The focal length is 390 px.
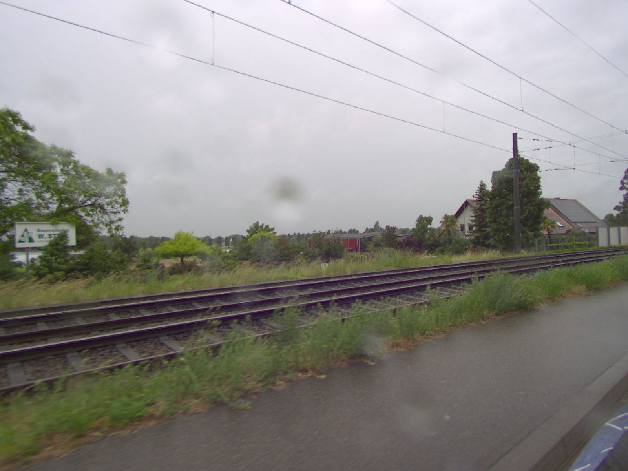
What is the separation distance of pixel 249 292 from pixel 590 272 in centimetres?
864

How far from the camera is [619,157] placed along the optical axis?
79.9ft

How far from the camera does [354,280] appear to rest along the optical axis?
1396 centimetres

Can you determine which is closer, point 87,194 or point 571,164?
point 87,194

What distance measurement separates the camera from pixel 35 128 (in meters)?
21.5

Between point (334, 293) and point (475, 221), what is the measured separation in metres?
48.5

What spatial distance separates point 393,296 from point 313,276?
5226 millimetres

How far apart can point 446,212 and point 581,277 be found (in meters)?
38.5

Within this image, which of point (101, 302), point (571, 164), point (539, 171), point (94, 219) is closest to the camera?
point (101, 302)

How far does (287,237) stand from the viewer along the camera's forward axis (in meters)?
38.8

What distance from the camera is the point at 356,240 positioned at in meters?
70.8

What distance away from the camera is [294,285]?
1225 centimetres

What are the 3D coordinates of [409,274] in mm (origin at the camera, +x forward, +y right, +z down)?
(16068, 3912, 1536)

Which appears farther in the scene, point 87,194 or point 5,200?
point 5,200

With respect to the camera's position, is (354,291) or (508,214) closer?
(354,291)

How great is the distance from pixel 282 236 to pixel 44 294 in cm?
2897

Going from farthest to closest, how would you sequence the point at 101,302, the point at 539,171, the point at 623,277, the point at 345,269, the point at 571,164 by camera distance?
the point at 539,171 → the point at 571,164 → the point at 345,269 → the point at 623,277 → the point at 101,302

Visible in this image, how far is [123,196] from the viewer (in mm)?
23790

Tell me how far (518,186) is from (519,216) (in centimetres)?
210

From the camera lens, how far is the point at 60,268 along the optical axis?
18.4 metres

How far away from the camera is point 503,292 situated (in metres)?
6.97

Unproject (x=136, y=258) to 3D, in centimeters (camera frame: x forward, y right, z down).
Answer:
(2501, -1152, 146)

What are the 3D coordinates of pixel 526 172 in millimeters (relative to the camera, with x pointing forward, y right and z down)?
(31700, 17063, -4886)
